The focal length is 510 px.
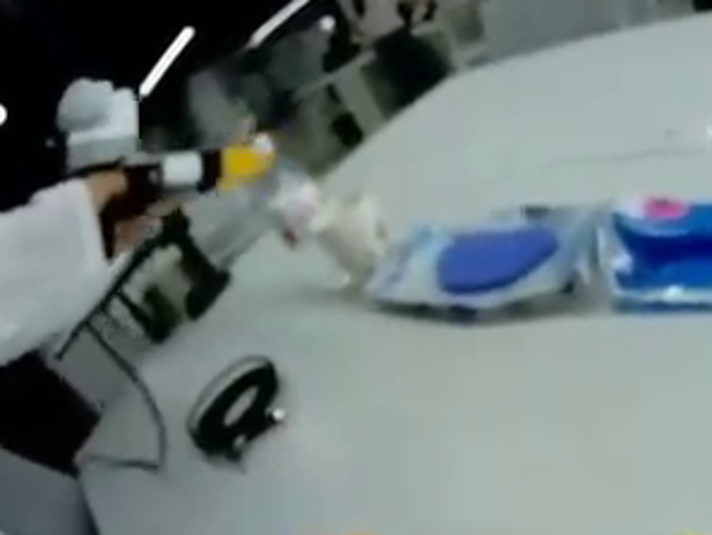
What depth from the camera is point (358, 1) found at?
350.4cm

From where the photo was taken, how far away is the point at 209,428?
447 millimetres

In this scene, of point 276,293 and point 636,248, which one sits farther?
point 276,293

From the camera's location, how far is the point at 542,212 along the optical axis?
0.405 meters

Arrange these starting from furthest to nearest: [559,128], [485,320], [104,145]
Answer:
[559,128]
[104,145]
[485,320]

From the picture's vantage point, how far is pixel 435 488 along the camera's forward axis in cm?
26.1

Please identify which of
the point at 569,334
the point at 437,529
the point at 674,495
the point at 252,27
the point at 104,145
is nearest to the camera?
the point at 674,495

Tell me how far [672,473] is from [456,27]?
3059 mm

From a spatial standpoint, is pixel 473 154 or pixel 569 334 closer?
pixel 569 334

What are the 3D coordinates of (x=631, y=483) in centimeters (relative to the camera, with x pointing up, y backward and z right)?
(-9.8, -19.0, 12.1)

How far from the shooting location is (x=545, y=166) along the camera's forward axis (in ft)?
1.650

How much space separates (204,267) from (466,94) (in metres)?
0.612

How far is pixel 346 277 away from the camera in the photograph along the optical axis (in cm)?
55.4

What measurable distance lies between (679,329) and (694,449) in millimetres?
82

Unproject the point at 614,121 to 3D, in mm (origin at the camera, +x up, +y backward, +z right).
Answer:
(174, -505, 281)

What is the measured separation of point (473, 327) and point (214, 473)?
0.844 ft

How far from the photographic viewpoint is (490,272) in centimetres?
37.6

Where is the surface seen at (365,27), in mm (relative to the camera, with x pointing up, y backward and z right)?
(1801, -3568, -31)

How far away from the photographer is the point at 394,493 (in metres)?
0.277

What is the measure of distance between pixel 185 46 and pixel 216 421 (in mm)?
5264

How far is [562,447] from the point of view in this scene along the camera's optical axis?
0.756ft

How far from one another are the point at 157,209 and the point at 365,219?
0.639ft
